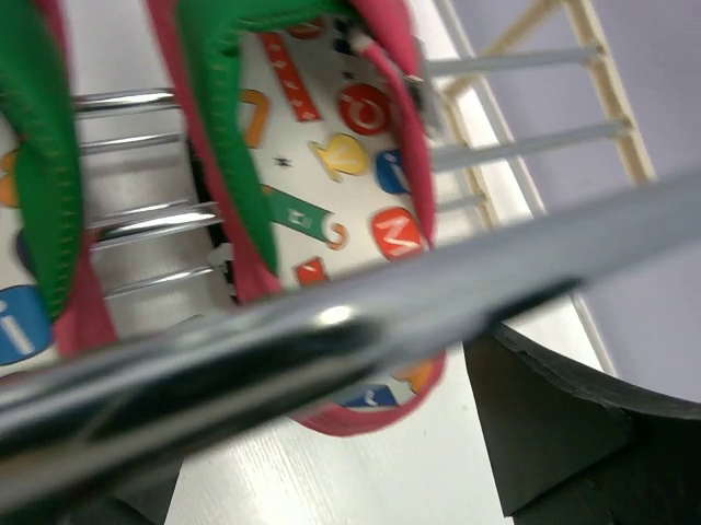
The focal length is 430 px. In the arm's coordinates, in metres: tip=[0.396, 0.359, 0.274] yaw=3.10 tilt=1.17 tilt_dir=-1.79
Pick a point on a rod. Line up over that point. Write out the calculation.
Rod: at (329, 339)
Spot straight below the gripper: (337, 321)
Gap right in the picture ≈ -0.017 m
Gap up in the picture ≈ -0.011 m
Picture right, in the arm's axes = (cos(yaw), sin(yaw)) = (cos(3.10), sin(3.10)) = (-0.999, 0.042)
Picture up, in the arm's axes = (-sin(yaw), cos(yaw)) = (-0.042, -0.999)
Move = gap right × picture right + gap up × picture up = -0.017 × (-0.999, 0.042) + (-0.011) × (-0.042, -0.999) = (0.017, 0.010) m
New position = tip + move = (0.396, 0.359) + (0.017, 0.010) = (0.413, 0.369) m
Distance to move = √(0.017² + 0.010²) = 0.01972 m
Already lined up (within 0.02 m)? 0.01972 < 0.02, so yes
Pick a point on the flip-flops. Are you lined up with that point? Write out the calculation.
Flip-flops: at (329, 142)
Spot straight below the gripper: (337, 321)
Gap right in the picture ≈ -0.001 m
Gap up in the picture ≈ 0.073 m
Picture right, in the arm's axes = (cos(yaw), sin(yaw)) = (cos(3.10), sin(3.10)) = (-0.999, 0.042)
Picture up, in the arm's axes = (-sin(yaw), cos(yaw)) = (-0.042, -0.999)
Move = gap right × picture right + gap up × picture up = -0.001 × (-0.999, 0.042) + 0.073 × (-0.042, -0.999) = (-0.002, -0.073) m
New position = tip + move = (0.396, 0.359) + (-0.002, -0.073) = (0.394, 0.286) m
Distance to move = √((-0.002)² + (-0.073)²) = 0.073 m
Lined up (within 0.02 m)? 0.073 ≥ 0.02, so no
